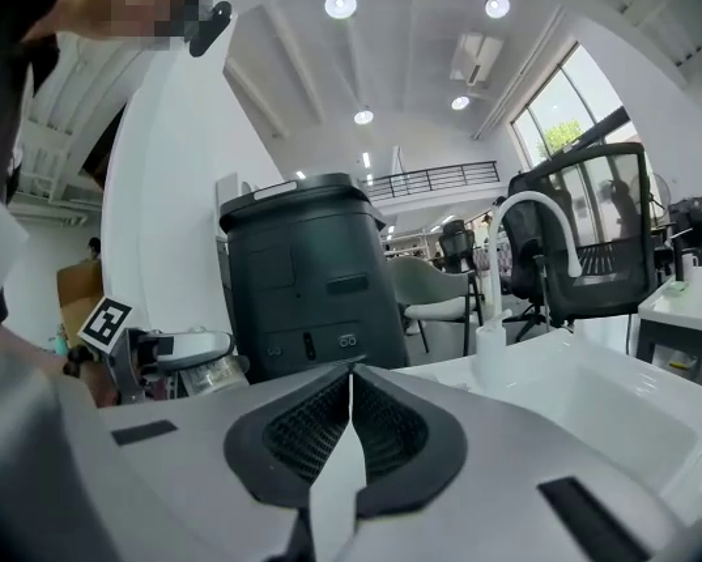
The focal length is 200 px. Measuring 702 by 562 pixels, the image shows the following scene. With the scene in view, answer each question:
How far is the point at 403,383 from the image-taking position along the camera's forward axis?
8.4 centimetres

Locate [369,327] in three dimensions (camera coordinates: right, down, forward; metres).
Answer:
(0.051, 0.130, 0.547)

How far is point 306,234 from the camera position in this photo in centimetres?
53.9

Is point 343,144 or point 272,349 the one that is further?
point 343,144

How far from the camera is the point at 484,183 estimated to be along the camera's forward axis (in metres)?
4.836

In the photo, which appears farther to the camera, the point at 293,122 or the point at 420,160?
the point at 420,160

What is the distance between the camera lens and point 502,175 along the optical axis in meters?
4.642

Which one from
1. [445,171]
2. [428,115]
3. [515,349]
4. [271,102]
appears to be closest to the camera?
[515,349]

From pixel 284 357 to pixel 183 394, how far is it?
41.2 centimetres

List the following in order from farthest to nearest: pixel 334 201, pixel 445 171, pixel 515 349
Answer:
pixel 445 171, pixel 334 201, pixel 515 349

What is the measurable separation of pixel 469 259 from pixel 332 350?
232.2 centimetres

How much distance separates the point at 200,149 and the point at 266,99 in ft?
12.628

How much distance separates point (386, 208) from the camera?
5.370 meters

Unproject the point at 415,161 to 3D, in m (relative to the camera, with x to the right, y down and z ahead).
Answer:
(1.961, -3.657, 5.337)

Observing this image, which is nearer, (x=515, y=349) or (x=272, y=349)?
(x=515, y=349)

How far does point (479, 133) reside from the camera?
4412 millimetres

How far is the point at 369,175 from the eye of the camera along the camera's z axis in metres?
5.748

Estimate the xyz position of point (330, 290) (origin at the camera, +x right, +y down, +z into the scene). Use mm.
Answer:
(-57, 27, 540)

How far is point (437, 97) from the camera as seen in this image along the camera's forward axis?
144.03 inches

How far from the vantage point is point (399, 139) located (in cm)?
487.0

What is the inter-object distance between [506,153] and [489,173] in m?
0.788

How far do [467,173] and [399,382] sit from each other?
678.4 centimetres

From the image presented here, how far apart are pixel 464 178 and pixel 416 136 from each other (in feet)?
6.125
